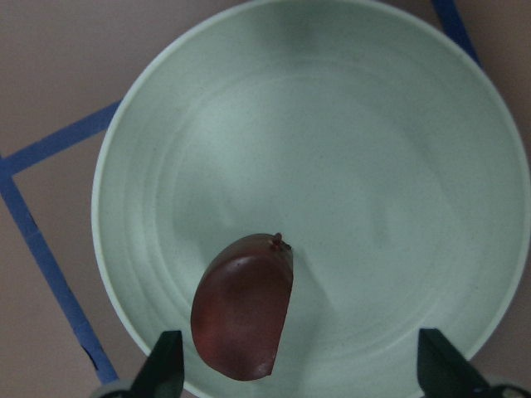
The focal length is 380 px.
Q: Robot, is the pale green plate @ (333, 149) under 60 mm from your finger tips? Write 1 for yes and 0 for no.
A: 0
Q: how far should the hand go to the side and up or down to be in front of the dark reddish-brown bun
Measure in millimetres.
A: For a straight-on approach to the dark reddish-brown bun, shift the end effector 23 mm left and 12 mm up.
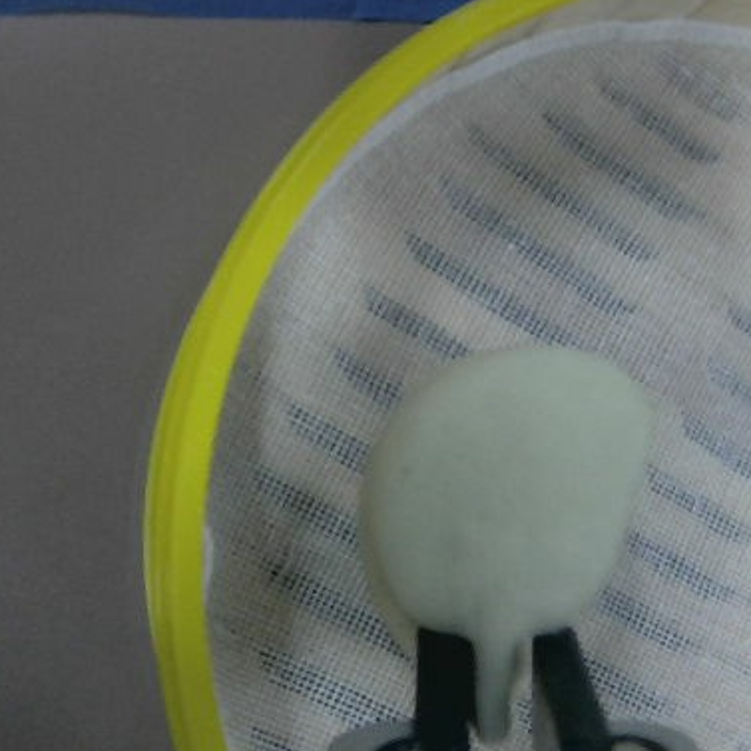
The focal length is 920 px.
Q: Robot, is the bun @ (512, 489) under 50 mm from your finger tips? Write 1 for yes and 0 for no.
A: 1
